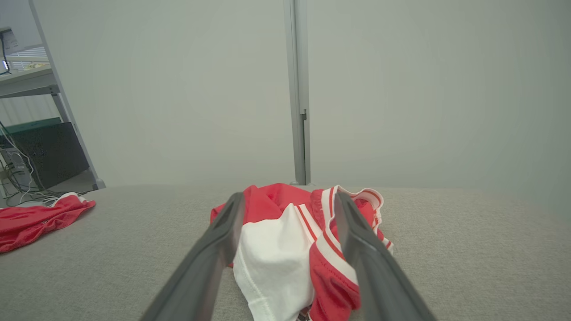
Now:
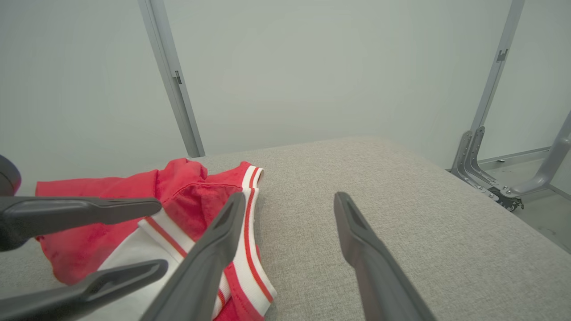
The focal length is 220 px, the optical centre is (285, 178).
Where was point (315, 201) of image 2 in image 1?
[457, 255]
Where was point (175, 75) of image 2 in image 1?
[303, 112]
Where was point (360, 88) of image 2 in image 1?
[488, 137]
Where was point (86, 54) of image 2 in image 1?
[240, 93]
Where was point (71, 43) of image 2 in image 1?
[232, 83]
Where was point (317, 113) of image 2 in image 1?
[432, 158]
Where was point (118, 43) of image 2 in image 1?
[265, 85]
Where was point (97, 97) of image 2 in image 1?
[239, 125]
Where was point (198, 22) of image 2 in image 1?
[332, 71]
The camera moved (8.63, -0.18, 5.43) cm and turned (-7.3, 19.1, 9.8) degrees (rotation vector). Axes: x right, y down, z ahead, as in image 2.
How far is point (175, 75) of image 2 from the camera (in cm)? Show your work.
Match in image 1: (303, 112)
Lens distortion: small
With the camera's turn undone = (303, 112) rotated by (7.3, -19.1, -9.8) degrees = (212, 81)
Parallax in x = 212 - 175 = 37 px
Pixels from centre = 212 - 285 = -73 px
Depth = (focal length * move right - pixels from centre * move ahead) / parallax = (220 * 8.63 - (-73) * 5.43) / 37 = (1898.6 - (-396.39)) / 37 = 2294.99 / 37 = 62.0 cm
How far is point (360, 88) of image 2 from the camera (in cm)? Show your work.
Match in image 1: (488, 137)
Lens distortion: too large to triangulate
Depth by eye: about 69.4 cm
